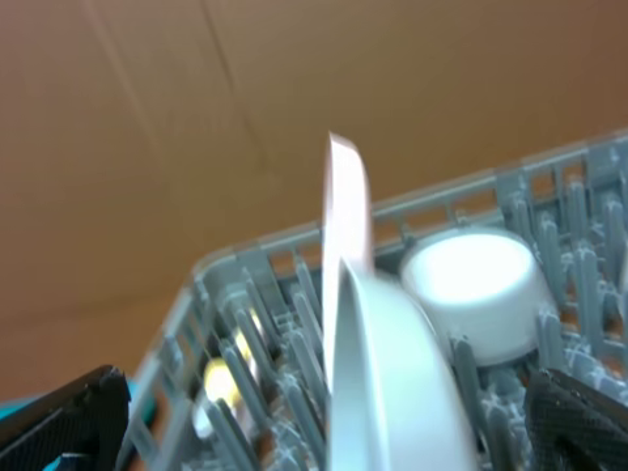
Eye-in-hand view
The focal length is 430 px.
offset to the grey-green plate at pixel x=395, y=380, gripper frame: right: 15 millimetres; up: 7 millimetres; back: 4 millimetres
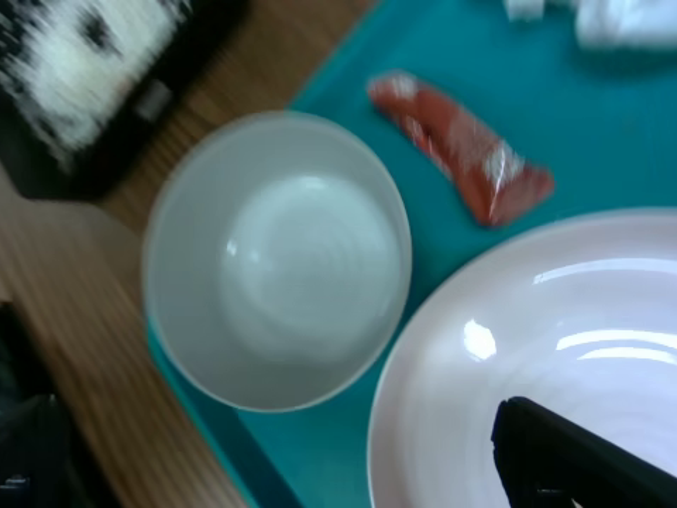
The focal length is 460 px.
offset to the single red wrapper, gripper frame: right: 76 millimetres; up: 31 millimetres; forward: 122 millimetres
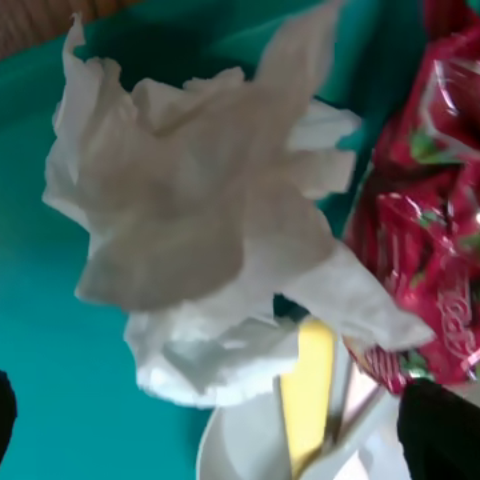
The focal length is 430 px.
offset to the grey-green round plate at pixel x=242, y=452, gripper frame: right: 16 millimetres; down: 100 millimetres; forward: 63 millimetres
